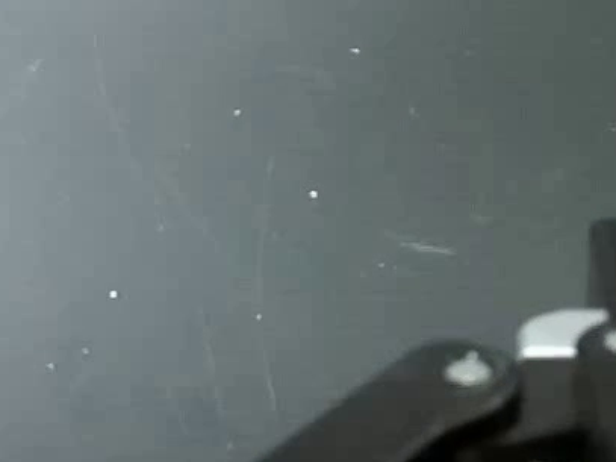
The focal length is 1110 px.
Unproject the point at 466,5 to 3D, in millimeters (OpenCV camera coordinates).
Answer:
(47, -67, 324)

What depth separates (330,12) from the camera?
0.318 m

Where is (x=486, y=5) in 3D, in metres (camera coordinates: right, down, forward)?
(0.053, -0.067, 0.325)

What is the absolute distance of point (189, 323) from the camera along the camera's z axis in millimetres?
285

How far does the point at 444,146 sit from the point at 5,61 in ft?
0.383

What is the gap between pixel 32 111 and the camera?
0.299m

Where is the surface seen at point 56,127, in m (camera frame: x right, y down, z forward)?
(-0.063, -0.027, 0.299)

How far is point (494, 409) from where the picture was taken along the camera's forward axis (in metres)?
0.116

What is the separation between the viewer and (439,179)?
30.4cm

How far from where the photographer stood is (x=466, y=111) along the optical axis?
0.312 meters

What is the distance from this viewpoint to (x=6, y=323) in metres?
0.281

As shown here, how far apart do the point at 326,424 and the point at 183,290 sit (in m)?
0.178

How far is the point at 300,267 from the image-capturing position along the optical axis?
11.51 inches

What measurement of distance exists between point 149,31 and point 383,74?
64 millimetres

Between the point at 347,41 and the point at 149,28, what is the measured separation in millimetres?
54

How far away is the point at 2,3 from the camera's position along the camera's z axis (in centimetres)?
30.9
